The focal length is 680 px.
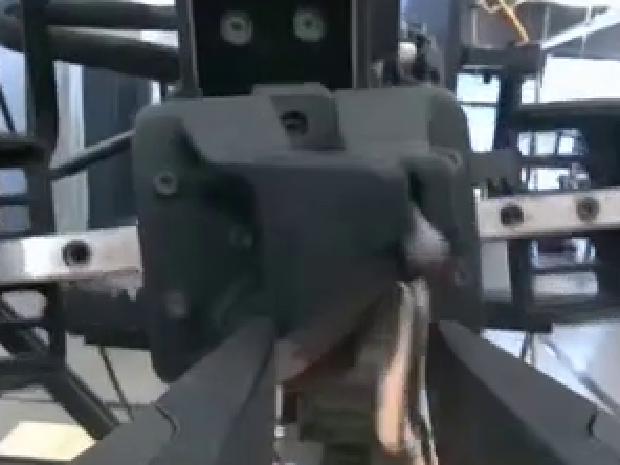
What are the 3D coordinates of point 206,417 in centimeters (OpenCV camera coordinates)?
(-1.1, 2.0, 7.1)

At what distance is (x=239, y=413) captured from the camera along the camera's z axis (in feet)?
0.240

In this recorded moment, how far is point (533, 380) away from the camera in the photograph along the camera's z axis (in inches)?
3.21

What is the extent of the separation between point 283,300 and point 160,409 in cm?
4.4

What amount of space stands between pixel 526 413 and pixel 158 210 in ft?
0.280

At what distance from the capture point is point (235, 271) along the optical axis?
0.430 ft

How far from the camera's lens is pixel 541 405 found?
75mm

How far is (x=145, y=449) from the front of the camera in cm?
6.4

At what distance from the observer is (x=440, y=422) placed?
0.098 meters

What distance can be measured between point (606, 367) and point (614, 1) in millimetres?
2546

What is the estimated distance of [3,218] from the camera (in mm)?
155

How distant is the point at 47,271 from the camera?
15.3cm

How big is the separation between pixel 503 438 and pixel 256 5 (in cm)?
13.7

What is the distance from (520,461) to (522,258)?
0.347ft

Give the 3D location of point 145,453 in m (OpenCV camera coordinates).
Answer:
(-0.016, 0.021, 0.063)

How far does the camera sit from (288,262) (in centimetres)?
11.3

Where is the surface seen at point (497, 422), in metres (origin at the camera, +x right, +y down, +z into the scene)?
(0.022, 0.022, 0.077)
